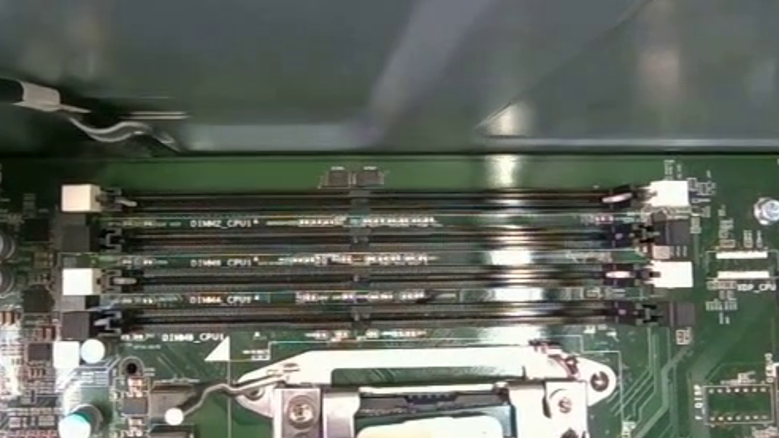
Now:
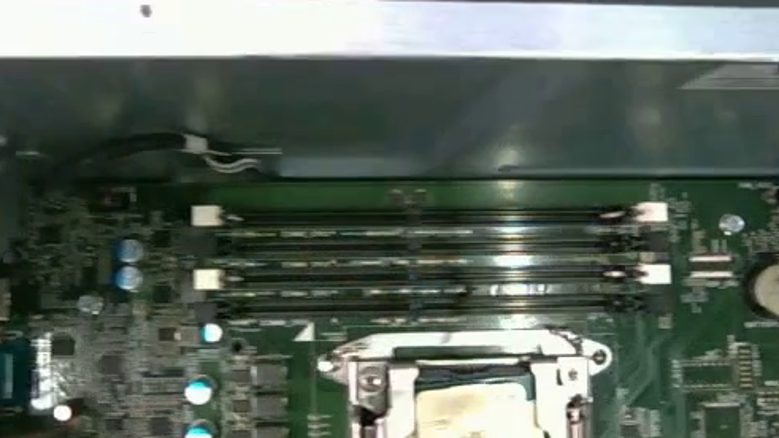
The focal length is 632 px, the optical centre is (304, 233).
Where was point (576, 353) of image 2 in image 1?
[569, 376]
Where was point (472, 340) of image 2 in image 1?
[433, 360]
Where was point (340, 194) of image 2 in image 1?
[264, 172]
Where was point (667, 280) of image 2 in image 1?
[686, 282]
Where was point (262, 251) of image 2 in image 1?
[164, 245]
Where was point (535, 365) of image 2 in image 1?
[515, 393]
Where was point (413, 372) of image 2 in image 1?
[355, 402]
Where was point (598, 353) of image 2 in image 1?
[598, 376]
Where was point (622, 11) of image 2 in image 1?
out of view
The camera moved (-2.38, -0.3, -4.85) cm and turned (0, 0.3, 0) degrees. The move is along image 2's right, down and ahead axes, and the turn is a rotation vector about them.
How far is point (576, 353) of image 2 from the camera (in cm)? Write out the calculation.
In image 1: (569, 376)
Lens distortion: small
Without the rotation = (569, 376) rotated by (0, -0.3, 0) degrees = (565, 376)
Disparity in y = 376 - 353 = 23 px
Pixels from centre = 376 - 233 = 143 px
Depth = (focal length * move down - pixels from centre * move ahead) / disparity = (632 * (-0.3) - 143 * (-4.85)) / 23 = (-189.6 - (-693.55)) / 23 = 503.95 / 23 = 21.9 cm
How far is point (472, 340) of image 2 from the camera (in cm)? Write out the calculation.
In image 1: (433, 360)
Lens distortion: small
Without the rotation = (433, 360) rotated by (0, -0.3, 0) degrees = (430, 360)
Disparity in x = 430 - 472 = -42 px
Pixels from centre = 430 - 304 = 126 px
Depth = (focal length * move right - pixels from centre * move ahead) / disparity = (632 * (-2.38) - 126 * (-4.85)) / (-42) = (-1504.16 - (-611.1)) / (-42) = -893.06 / (-42) = 21.3 cm
